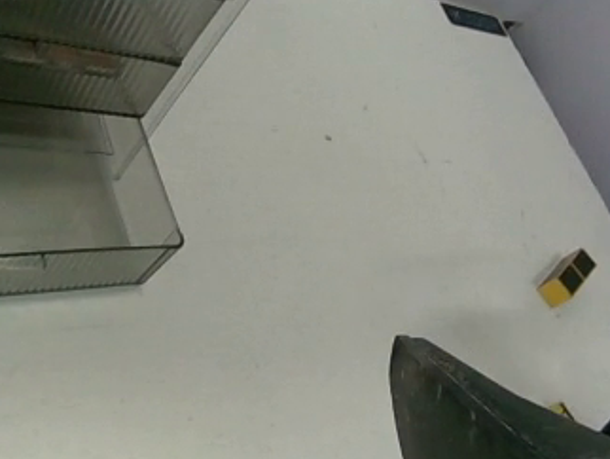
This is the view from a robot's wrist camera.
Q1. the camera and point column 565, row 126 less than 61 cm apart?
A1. Nope.

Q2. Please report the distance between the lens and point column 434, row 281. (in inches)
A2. 24.6 in.

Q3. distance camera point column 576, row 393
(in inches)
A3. 25.9 in.

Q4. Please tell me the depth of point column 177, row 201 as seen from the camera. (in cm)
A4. 50.5 cm.

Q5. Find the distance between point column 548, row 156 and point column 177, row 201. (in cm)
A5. 49.9 cm.

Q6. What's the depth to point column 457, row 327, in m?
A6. 0.612 m.

